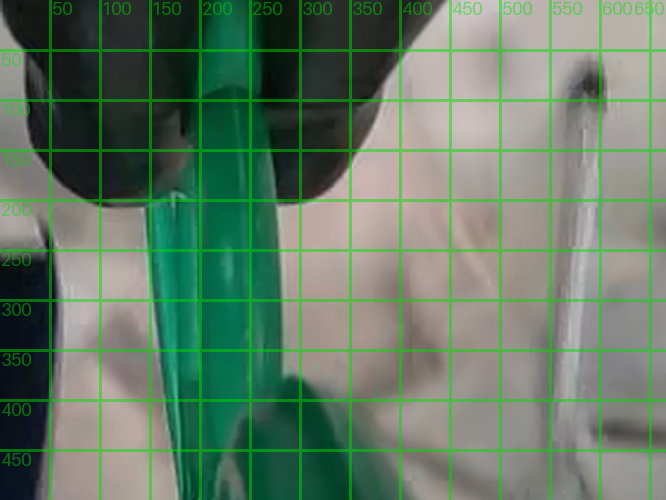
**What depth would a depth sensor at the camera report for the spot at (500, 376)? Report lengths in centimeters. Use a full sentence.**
Looking through the camera, the spot at (500, 376) is about 105 centimetres away.

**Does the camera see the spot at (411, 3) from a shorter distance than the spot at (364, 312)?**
yes

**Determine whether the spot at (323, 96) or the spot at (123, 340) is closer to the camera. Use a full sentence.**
When the spot at (323, 96) and the spot at (123, 340) are compared by distance to the camera, the closer is the spot at (323, 96).

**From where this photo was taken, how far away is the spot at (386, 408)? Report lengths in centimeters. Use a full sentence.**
The spot at (386, 408) is at a depth of 105 centimetres.

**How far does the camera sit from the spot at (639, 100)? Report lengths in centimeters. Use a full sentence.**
The camera is separated from the spot at (639, 100) by 88 centimetres.

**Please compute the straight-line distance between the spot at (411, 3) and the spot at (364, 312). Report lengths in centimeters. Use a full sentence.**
distance from the spot at (411, 3) to the spot at (364, 312) is roughly 91 centimetres

